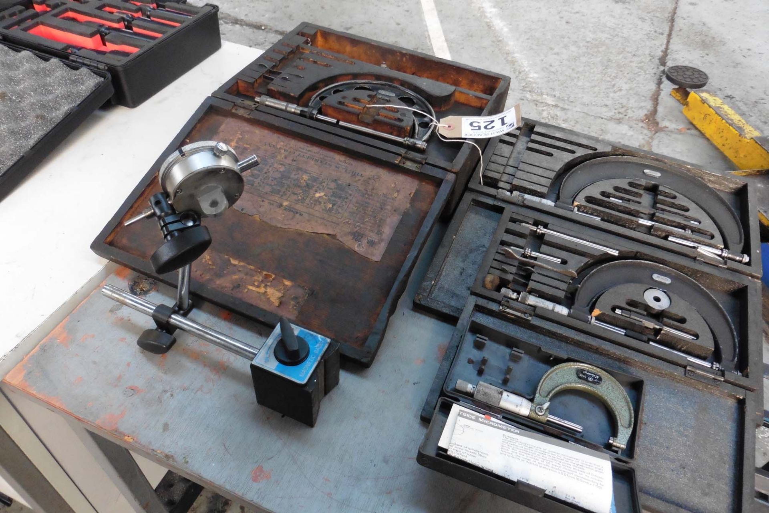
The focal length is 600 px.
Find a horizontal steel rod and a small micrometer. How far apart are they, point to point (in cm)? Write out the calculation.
Horizontal steel rod: pixel (183, 323), depth: about 51.0 cm
Small micrometer: pixel (556, 386), depth: about 50.4 cm
Difference in the image plane: about 31.9 cm
Depth difference = 51.0 - 50.4 = 0.6 cm
Distance = sqrt(difference in the image plane^2 + depth difference^2) = sqrt(31.9^2 + 0.6^2) = 31.9 cm
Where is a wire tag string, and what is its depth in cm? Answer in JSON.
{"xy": [438, 133], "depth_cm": 65.7}
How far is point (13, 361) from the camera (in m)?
0.513
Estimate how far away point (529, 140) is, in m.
0.711
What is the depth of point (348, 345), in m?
0.517
